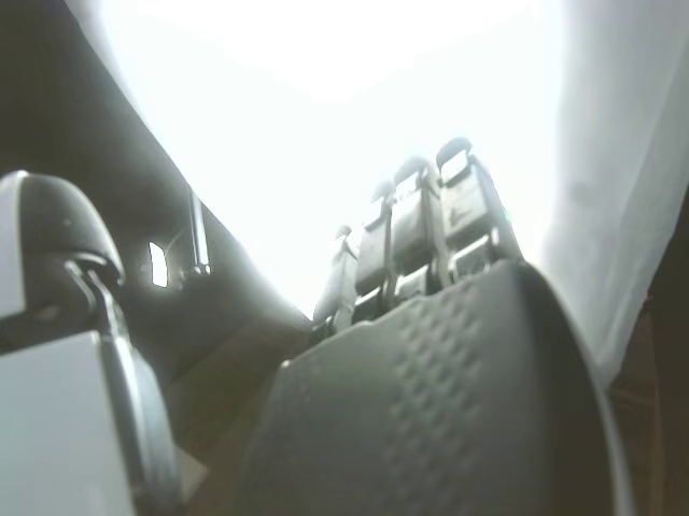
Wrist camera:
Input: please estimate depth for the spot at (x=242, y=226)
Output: 67.1 cm.
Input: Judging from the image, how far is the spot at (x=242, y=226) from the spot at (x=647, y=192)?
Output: 60.4 cm.
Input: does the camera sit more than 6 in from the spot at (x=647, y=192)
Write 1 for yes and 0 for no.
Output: 1
